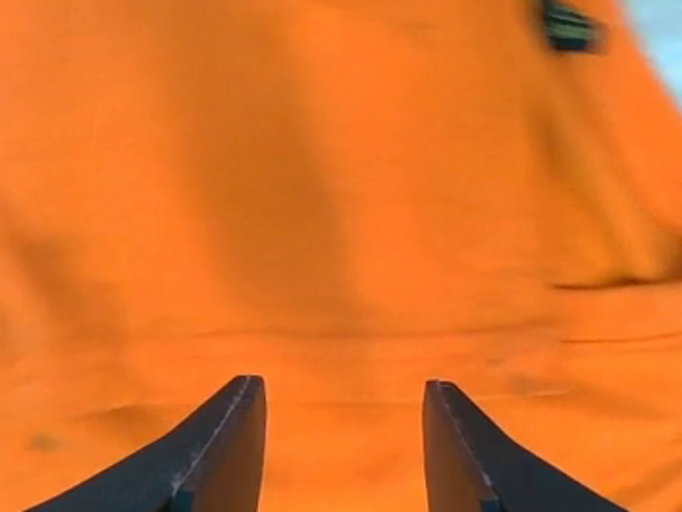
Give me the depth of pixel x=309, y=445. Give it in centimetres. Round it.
I'd say 24 cm.
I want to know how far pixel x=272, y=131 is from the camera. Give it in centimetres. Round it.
It's about 22 cm away.
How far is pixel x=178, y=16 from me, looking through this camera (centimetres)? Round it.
The camera is 21 cm from pixel x=178, y=16.
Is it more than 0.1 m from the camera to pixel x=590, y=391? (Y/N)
Y.
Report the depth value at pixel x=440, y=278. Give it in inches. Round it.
Around 9 in.
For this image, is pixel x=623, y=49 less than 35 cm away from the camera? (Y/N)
Y.
